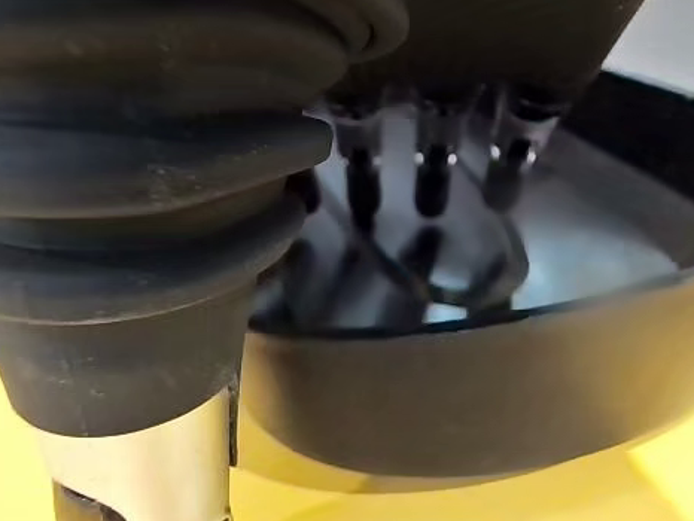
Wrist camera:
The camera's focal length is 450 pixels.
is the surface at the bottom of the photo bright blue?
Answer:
no, it's yellow
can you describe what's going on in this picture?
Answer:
it's a close-up of some machinery, with a ridged dark sleeve on the left and a metallic part below it. to the right is a dark curved-rim part with a shiny inside, and a few short fittings with dark ends hang above it. everything sits over a yellow background and parts of it are blurry.
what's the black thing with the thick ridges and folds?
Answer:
it looks like a flexible rubber bellows or boot with a metallic part sticking out below it.
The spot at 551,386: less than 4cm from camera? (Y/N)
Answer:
N
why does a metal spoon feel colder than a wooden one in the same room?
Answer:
metal conducts heat away from your hand faster than wood does.
